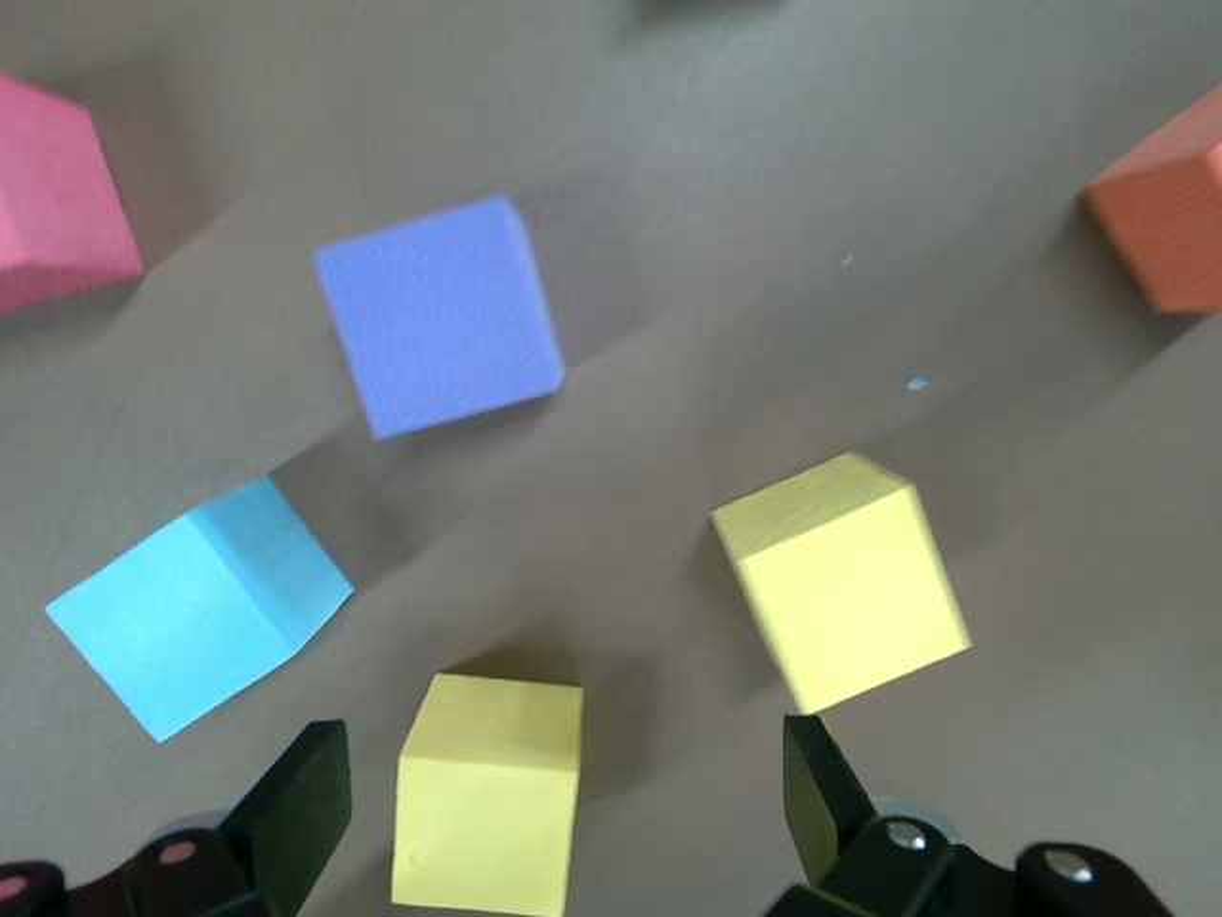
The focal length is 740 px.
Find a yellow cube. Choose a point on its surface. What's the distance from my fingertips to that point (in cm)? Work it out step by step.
Where the fingertips would meet: at (566, 730), depth ≈ 16.4 cm
Yellow cube: at (487, 782), depth ≈ 25.3 cm
Forward = object depth - fingertip depth = 25.3 - 16.4 = 8.9 cm
Right of the fingertips ≈ -3.3 cm
Down from the fingertips ≈ 5.1 cm
Total distance = √(forward² + right² + down²) = √(8.9² + (-3.3)² + 5.1²) = 10.8 cm
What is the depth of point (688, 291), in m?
0.281
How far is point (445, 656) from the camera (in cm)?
30.8
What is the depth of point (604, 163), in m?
0.271
